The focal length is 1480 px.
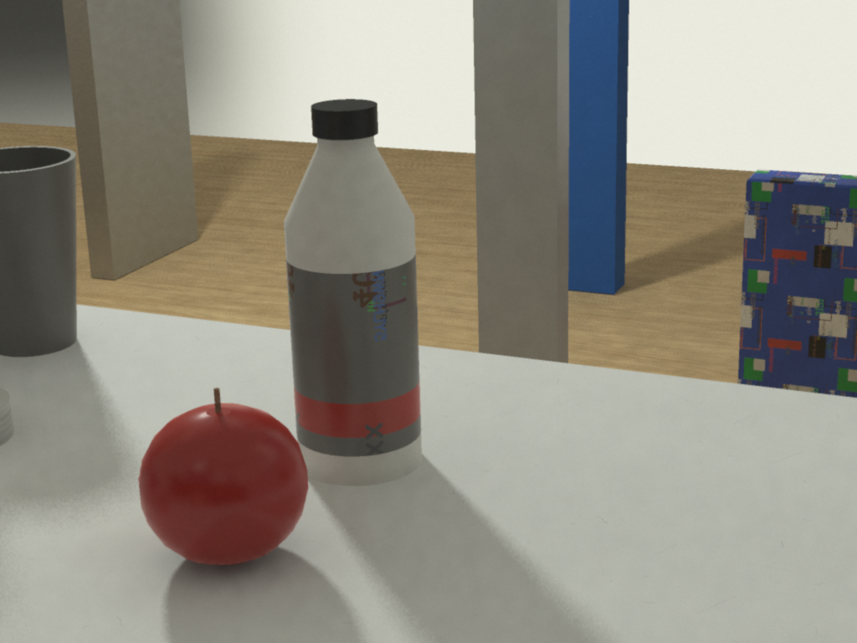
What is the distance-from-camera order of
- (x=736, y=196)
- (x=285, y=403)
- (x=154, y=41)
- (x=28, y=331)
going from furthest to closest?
(x=736, y=196)
(x=154, y=41)
(x=28, y=331)
(x=285, y=403)

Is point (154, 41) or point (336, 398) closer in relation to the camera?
point (336, 398)

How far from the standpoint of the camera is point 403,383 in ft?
2.262

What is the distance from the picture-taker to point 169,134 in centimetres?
430.5

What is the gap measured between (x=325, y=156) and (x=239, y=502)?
0.542 ft

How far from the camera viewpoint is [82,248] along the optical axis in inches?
175.68

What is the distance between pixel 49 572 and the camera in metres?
0.622

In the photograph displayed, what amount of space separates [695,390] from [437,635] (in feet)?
0.930

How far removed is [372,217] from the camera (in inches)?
25.95

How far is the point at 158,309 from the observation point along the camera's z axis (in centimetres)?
387.7

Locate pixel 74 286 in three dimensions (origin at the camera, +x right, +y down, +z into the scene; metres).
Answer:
(-0.212, -0.021, 0.889)

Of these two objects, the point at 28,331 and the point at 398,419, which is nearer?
the point at 398,419

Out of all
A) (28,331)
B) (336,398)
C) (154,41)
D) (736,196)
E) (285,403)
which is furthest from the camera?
(736,196)

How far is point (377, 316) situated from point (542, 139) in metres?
1.864

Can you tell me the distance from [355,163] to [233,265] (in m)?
3.620

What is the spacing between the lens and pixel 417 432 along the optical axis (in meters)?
0.708

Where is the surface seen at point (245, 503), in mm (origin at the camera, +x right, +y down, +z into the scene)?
(-73, 73, 592)

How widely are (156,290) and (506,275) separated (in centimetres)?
168.5

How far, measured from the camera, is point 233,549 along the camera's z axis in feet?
1.968

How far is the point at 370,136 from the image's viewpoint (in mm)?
662

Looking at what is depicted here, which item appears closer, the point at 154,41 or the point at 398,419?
the point at 398,419

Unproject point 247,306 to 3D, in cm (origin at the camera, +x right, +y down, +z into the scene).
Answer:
(-47.4, -3.8, 387.7)

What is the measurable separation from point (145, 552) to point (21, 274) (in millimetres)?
277
